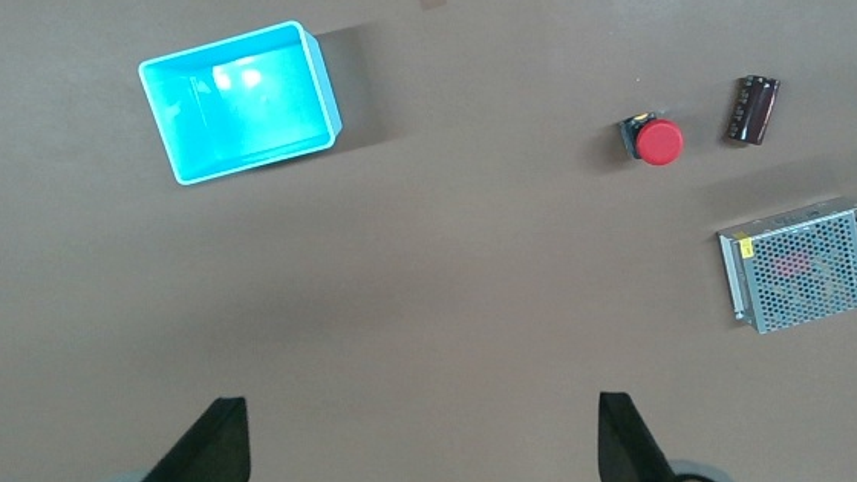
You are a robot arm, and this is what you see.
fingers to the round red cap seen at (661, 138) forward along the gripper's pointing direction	34.1 centimeters.
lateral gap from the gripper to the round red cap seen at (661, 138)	Right by 17.6 centimeters.
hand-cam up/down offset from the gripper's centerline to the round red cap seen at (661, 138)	Up by 7.1 centimeters.
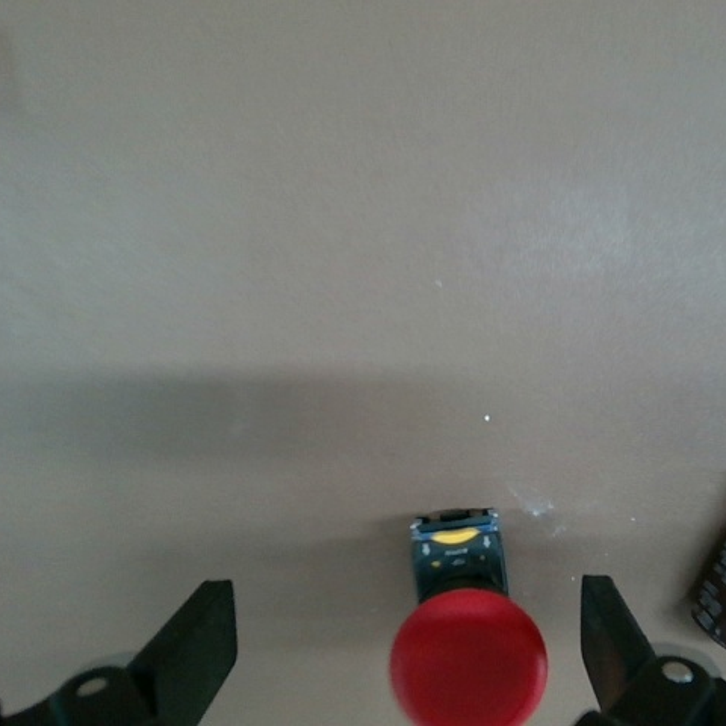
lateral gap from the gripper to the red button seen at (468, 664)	Right by 1.5 centimeters.
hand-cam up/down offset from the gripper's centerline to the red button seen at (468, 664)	Down by 0.5 centimeters.
